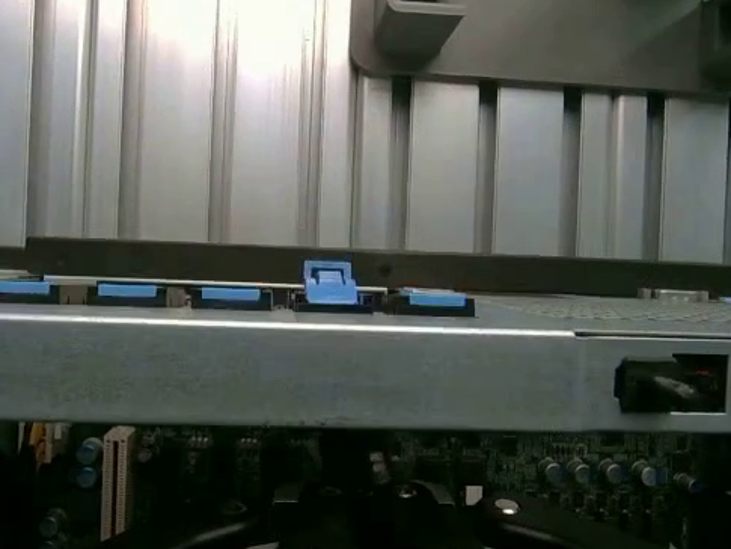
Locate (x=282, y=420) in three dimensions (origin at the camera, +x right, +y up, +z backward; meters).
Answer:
(-0.013, -0.023, -0.095)

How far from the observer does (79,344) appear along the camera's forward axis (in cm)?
9.0

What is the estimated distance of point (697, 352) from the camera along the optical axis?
0.342 ft

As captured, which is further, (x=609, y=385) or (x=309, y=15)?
(x=309, y=15)

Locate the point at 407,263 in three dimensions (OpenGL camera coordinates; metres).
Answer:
(0.017, 0.005, -0.253)

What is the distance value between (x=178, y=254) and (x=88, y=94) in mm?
82

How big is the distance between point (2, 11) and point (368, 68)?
162mm

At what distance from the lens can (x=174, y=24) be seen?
0.830 feet

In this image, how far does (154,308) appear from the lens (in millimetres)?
107

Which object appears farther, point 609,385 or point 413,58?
point 413,58

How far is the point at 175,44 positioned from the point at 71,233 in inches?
3.72

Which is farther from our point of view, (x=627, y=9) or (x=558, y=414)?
(x=627, y=9)

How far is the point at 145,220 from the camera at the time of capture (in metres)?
0.253

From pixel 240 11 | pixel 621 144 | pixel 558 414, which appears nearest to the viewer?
pixel 558 414

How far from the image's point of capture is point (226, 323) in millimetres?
93

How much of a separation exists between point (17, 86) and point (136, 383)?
21.6cm

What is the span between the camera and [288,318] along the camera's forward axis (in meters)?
0.101

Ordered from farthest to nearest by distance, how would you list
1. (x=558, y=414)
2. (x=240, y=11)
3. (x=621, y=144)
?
(x=621, y=144) → (x=240, y=11) → (x=558, y=414)

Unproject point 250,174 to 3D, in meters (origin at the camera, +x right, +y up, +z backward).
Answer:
(-0.051, 0.044, -0.258)

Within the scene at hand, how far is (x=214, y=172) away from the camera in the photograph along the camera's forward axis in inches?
10.10

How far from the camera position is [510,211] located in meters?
0.273

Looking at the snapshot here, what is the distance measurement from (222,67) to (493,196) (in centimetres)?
13.4
